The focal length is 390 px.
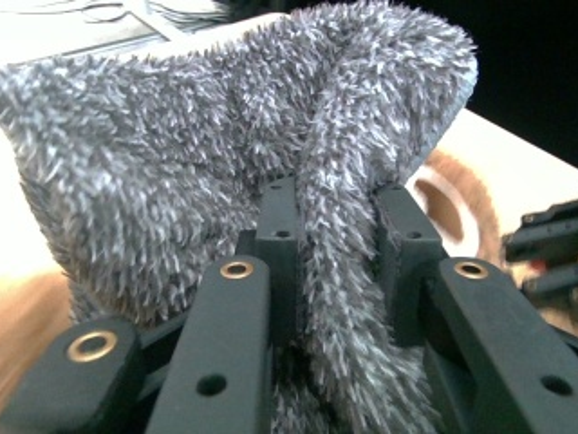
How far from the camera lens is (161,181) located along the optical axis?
115 mm

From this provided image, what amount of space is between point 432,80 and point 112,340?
0.107 metres

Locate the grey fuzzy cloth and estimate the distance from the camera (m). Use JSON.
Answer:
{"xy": [223, 170], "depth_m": 0.133}

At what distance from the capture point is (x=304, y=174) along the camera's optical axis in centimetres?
10.5

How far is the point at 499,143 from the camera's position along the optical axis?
1.343ft

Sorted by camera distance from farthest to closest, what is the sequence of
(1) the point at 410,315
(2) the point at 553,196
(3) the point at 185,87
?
(2) the point at 553,196 > (3) the point at 185,87 > (1) the point at 410,315

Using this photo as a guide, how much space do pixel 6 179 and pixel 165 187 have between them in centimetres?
26.4

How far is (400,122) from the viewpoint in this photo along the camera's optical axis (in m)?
0.110

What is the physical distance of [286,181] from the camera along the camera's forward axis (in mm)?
109

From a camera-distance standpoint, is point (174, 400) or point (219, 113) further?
point (219, 113)

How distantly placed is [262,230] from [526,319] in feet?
0.172

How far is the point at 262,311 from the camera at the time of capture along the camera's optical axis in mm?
66

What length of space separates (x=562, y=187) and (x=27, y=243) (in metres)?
0.461

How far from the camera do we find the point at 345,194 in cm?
9.6

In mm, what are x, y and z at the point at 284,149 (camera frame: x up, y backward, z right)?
(23, -136, -1)

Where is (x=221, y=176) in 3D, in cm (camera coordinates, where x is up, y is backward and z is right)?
(1.4, -13.3, -2.3)

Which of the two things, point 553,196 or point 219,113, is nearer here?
point 219,113

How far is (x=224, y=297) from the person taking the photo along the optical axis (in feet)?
0.228
